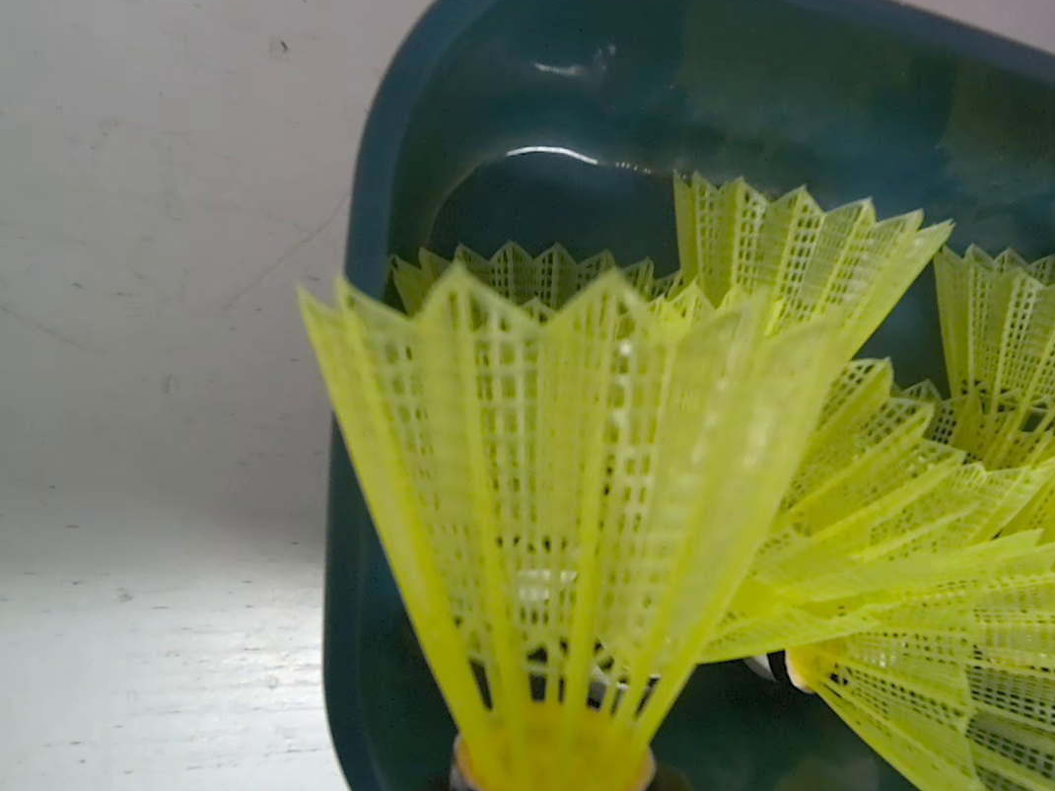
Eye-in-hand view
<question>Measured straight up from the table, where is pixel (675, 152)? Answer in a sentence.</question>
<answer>It's 15 mm up.</answer>
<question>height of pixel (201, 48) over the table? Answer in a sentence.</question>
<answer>Its height is 0 mm.</answer>
